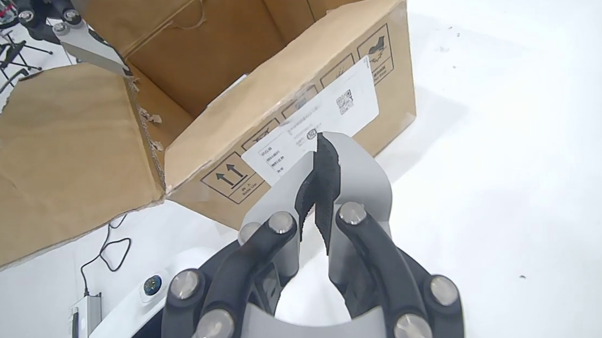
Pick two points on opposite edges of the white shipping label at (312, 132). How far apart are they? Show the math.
True size ~ 12.6 cm
Opposite edges: (259, 175), (373, 84)
Apparent size = sqrt((373 - 259)**2 + (175 - 84)**2) = 146 px
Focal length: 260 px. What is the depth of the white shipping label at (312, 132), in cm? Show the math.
Distance = focal length * true size / apparent size = 260 * 12.6 / 146 = 22.4 cm
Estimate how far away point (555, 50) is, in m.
0.297
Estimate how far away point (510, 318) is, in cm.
19.9
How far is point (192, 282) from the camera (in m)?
0.070
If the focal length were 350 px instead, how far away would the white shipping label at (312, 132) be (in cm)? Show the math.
Distance = focal length * true size / apparent size = 350 * 12.6 / 146 = 30.2 cm
